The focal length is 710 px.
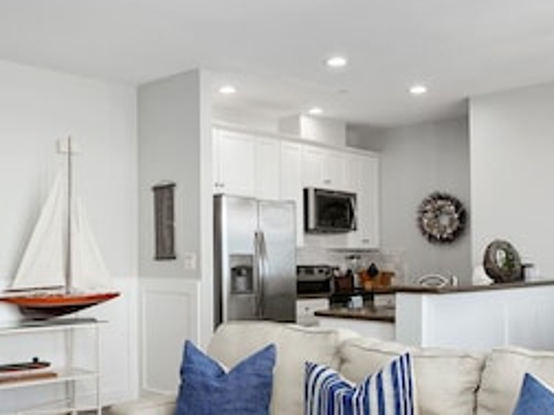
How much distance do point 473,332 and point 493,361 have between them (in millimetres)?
2256

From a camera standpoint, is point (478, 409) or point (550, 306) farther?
point (550, 306)

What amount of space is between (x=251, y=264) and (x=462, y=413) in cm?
371

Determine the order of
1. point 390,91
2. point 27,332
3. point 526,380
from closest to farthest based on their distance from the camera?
1. point 526,380
2. point 27,332
3. point 390,91

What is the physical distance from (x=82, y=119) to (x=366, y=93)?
8.23 feet

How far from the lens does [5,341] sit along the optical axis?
204 inches

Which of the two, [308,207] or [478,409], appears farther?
[308,207]

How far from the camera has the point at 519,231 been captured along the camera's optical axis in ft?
20.8

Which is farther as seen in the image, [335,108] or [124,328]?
[335,108]

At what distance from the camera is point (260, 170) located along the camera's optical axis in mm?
6586

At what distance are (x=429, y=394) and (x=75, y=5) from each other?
3.09 metres

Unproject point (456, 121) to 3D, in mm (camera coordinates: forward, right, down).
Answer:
(7808, 1852, -867)

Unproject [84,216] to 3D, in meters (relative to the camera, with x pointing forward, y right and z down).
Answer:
(5.57, -1.54, 0.08)

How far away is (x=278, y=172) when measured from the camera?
6770mm

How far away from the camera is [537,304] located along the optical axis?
210 inches

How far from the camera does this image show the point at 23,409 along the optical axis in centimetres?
521

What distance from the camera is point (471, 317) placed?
4483 millimetres

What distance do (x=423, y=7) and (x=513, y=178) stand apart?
247cm

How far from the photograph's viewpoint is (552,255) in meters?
6.12

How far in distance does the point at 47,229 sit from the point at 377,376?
3.61 metres

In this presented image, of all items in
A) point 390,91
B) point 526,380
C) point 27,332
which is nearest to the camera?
point 526,380

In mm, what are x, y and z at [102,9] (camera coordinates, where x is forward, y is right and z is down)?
(4300, -1053, -1166)

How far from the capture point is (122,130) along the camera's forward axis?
6032 millimetres
